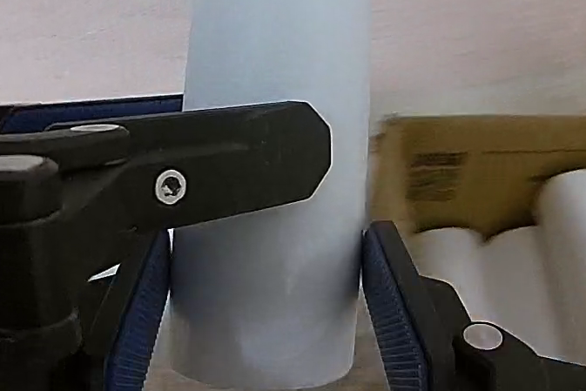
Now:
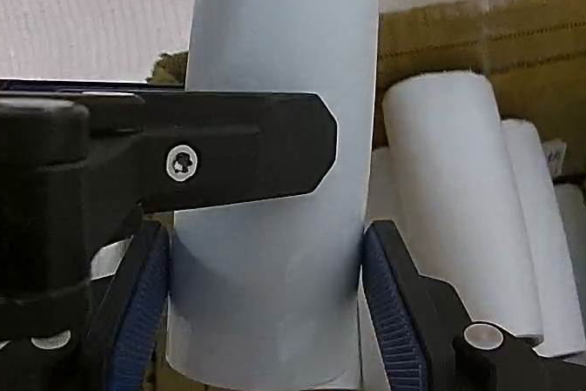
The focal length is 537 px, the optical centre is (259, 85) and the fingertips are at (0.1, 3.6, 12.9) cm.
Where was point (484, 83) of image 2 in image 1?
out of view
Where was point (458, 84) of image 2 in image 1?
out of view
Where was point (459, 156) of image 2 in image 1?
out of view
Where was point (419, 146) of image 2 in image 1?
[576, 229]
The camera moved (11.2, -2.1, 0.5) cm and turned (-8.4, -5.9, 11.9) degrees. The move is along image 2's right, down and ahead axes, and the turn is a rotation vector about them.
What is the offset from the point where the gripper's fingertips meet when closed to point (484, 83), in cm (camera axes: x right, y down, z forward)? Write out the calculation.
In image 1: out of view, so can't triangulate
Depth by eye ≈ 19.8 cm
Right of the camera ≈ 8.9 cm
Down from the camera ≈ -0.1 cm
From the fingertips = (right, down, depth) - fingertips = (8.9, -0.1, 19.8) - (0.1, 3.6, 12.9) = (8.8, -3.7, 6.9) cm
Would the fingertips close on that exact spot? no
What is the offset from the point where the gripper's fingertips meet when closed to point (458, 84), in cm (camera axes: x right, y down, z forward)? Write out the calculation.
In image 1: out of view, so can't triangulate
Depth by eye ≈ 19.4 cm
Right of the camera ≈ 7.6 cm
Down from the camera ≈ -0.1 cm
From the fingertips = (right, down, depth) - fingertips = (7.6, -0.1, 19.4) - (0.1, 3.6, 12.9) = (7.5, -3.7, 6.5) cm
Would the fingertips close on that exact spot? no
